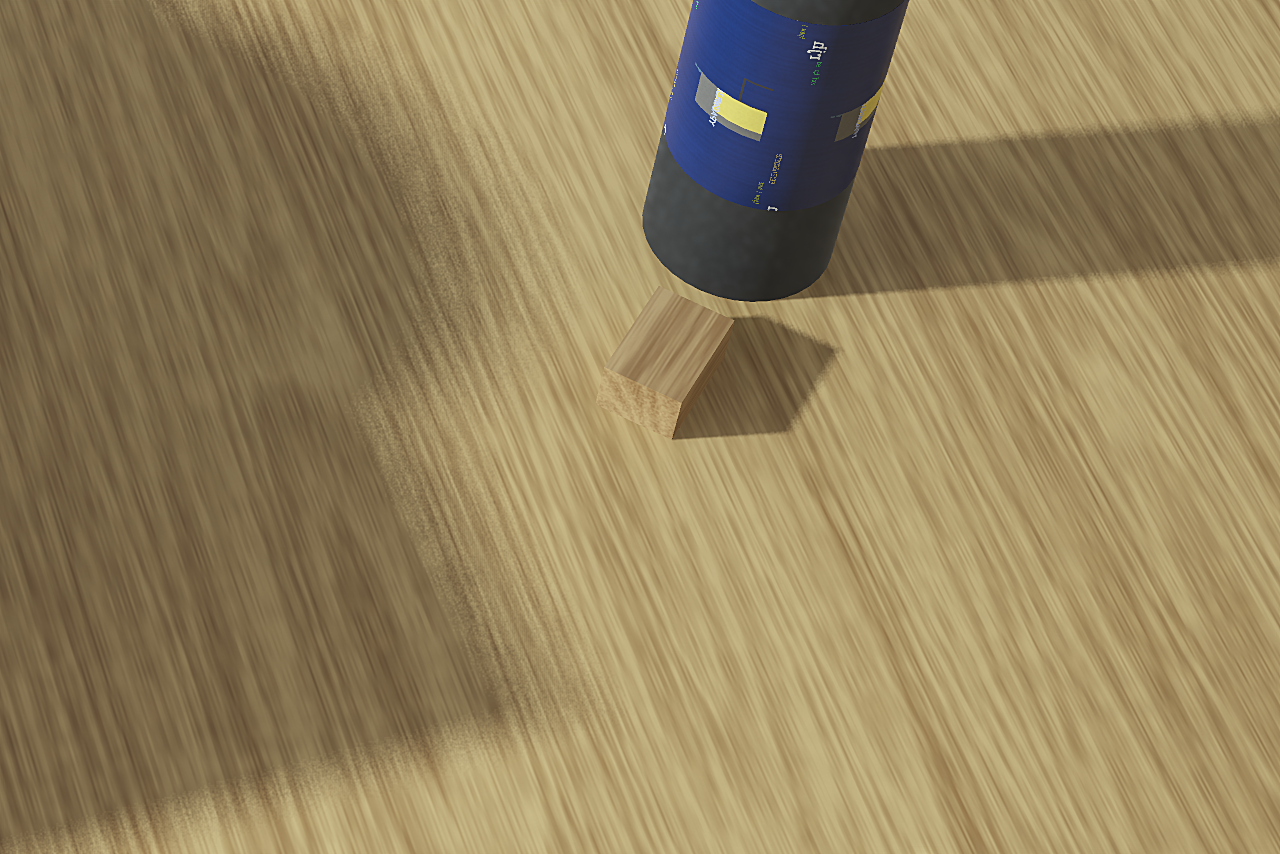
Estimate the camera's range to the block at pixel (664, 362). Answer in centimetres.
104.1
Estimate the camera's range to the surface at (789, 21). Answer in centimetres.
100.0
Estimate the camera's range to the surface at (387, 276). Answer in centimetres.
106.8
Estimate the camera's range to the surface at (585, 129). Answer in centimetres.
112.3
